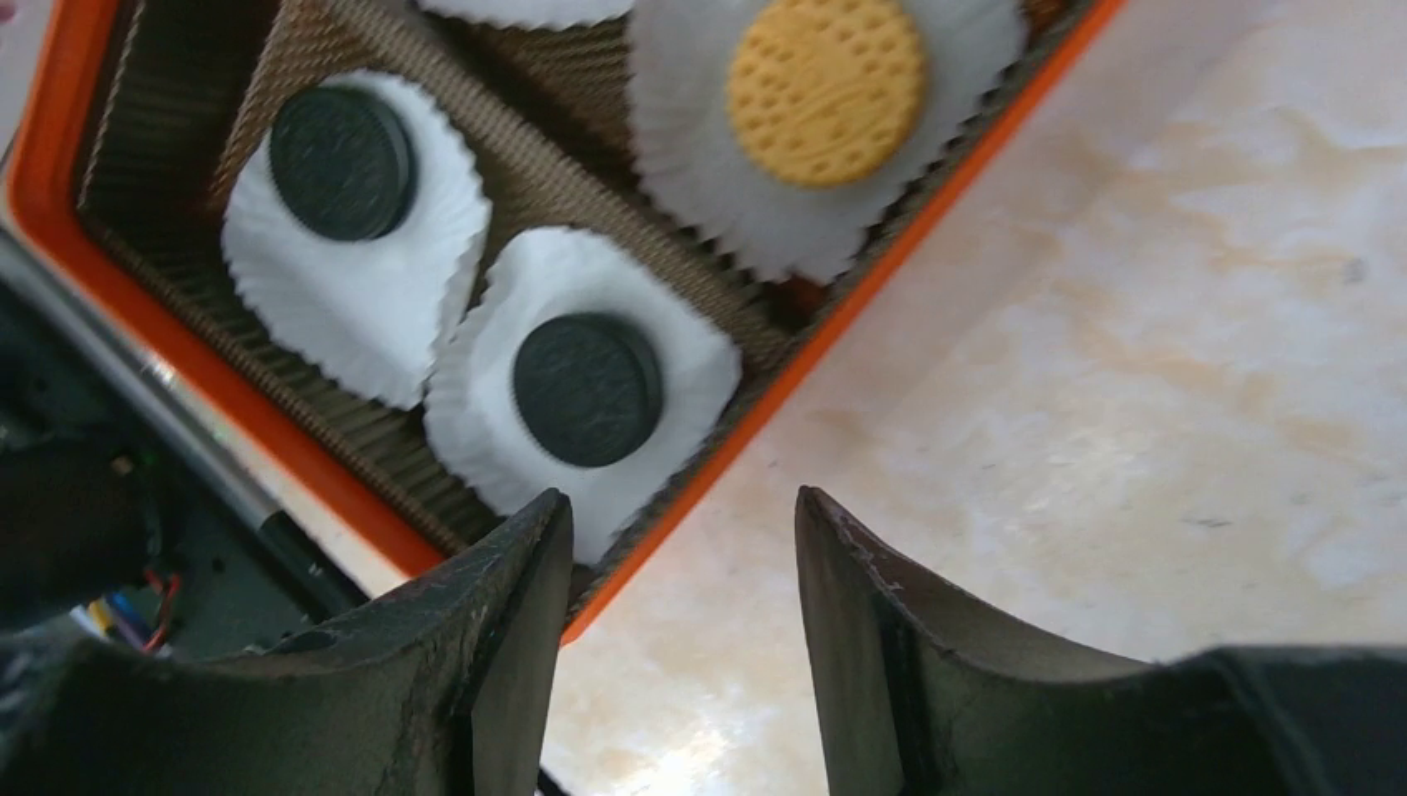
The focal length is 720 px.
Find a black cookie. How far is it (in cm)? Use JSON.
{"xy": [588, 382], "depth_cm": 20.7}
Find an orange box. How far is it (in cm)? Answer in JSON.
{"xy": [75, 58], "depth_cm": 18.5}
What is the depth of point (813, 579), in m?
0.127
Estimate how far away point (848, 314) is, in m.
0.145
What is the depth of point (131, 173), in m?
0.211
